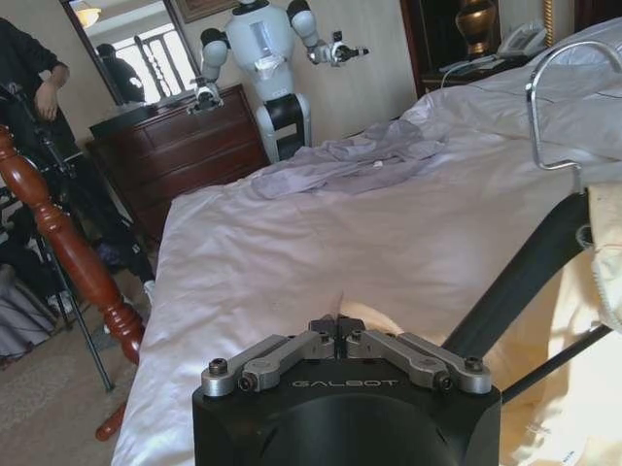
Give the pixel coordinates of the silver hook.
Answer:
(533,108)

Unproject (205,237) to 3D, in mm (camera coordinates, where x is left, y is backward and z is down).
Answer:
(311, -1113, -3)

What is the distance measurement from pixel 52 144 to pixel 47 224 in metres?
0.756

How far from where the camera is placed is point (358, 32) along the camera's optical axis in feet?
10.737

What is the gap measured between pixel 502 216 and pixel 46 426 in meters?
1.887

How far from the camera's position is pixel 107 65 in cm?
284.4

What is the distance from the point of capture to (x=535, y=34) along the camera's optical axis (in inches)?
76.29

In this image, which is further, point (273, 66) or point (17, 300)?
point (17, 300)

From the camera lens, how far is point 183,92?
3.058 meters

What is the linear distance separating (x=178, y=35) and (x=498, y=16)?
2.241 meters

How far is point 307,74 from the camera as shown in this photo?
3.304 m

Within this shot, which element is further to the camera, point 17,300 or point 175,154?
point 175,154

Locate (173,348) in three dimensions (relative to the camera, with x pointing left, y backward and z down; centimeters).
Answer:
(25.1, -68.8, 19.8)

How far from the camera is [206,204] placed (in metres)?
1.390

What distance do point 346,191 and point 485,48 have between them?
1779 millimetres

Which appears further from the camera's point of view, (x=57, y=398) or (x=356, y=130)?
(x=356, y=130)

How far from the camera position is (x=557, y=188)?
75.0 cm

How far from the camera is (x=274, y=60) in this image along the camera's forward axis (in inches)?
66.68
